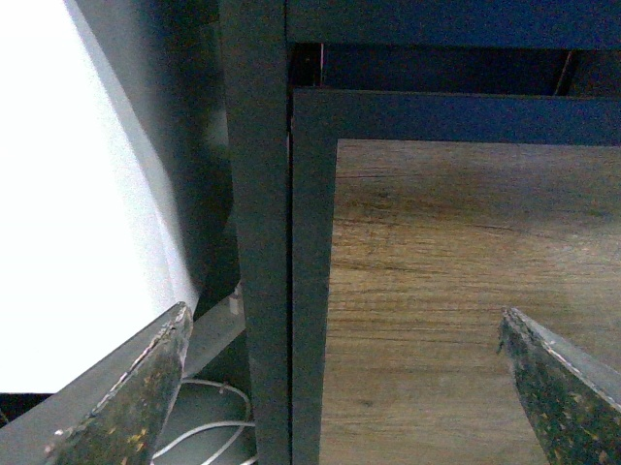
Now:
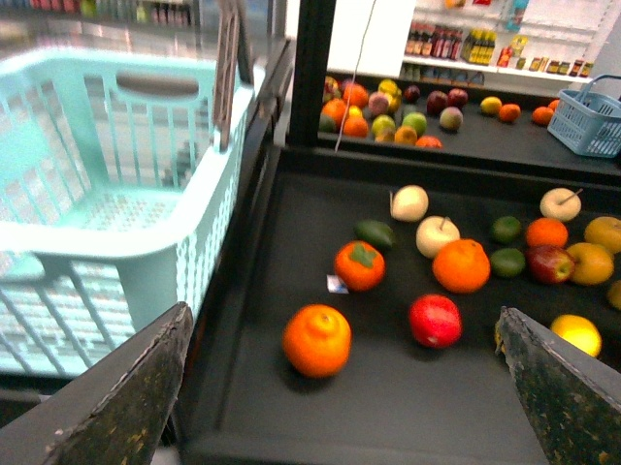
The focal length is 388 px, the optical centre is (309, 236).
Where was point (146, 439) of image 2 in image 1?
on the gripper
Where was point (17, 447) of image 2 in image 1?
on the gripper
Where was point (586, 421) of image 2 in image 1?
on the gripper
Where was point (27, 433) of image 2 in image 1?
on the gripper
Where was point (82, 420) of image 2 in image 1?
on the gripper
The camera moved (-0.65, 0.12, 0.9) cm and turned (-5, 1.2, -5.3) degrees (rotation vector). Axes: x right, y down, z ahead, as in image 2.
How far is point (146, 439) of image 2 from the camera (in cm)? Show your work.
Same point in image 1: it moves with the camera, so can't triangulate
Depth ~ 8.0 cm
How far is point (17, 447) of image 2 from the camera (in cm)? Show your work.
Same point in image 1: it moves with the camera, so can't triangulate
Depth ~ 5.7 cm
